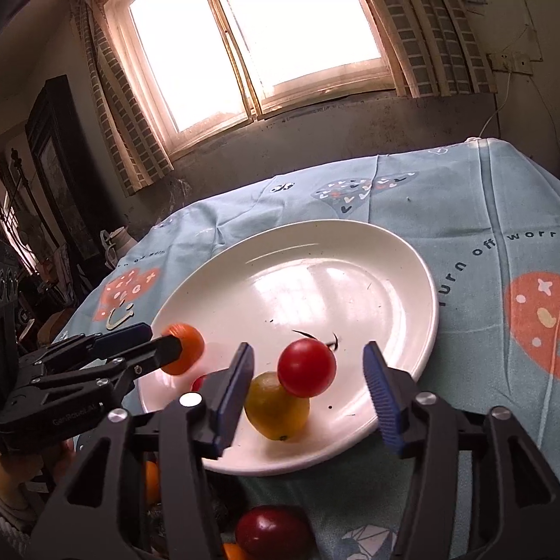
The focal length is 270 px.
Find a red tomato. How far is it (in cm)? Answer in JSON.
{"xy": [307, 366], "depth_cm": 11.9}
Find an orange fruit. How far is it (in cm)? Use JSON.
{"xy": [278, 415], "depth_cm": 12.7}
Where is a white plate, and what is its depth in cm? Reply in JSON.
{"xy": [348, 278], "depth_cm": 23.8}
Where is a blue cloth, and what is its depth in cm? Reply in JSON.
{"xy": [523, 298], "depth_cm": 15.0}
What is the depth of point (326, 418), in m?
0.144
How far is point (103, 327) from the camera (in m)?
0.311
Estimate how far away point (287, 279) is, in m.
0.266
